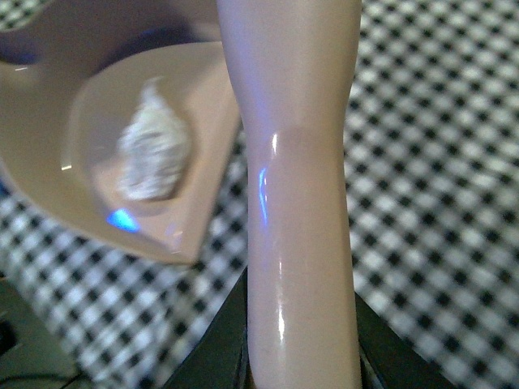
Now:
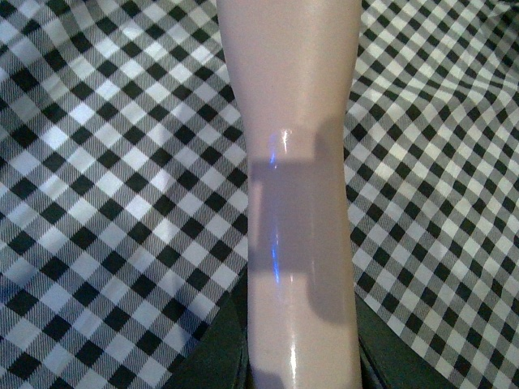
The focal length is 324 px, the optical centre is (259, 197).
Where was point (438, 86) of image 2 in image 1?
out of view
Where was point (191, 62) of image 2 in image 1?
[368, 144]
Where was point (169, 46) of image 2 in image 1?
[350, 132]
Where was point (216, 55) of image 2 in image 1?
[388, 136]
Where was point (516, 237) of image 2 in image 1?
out of view
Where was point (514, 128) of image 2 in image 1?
out of view
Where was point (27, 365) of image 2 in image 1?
hidden
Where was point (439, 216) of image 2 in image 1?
out of view
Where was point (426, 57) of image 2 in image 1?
out of view
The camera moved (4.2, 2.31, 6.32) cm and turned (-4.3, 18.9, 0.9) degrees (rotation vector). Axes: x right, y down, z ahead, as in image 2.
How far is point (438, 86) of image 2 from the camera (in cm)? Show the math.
Same point in image 1: out of view, so can't triangulate
Depth: about 24.9 cm
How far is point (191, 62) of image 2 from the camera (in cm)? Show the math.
Same point in image 1: (368, 144)
Lens distortion: small
With the camera's turn undone = (368, 144) rotated by (4.3, -18.9, -0.9) degrees = (257, 121)
Parallax in x = 257 - 191 = 66 px
Pixels from centre = 257 - 259 = -2 px
Depth = (focal length * move right - pixels from centre * move ahead) / parallax = (324 * 4.2 - (-2) * 6.32) / 66 = (1360.8 - (-12.64)) / 66 = 1373.44 / 66 = 20.8 cm
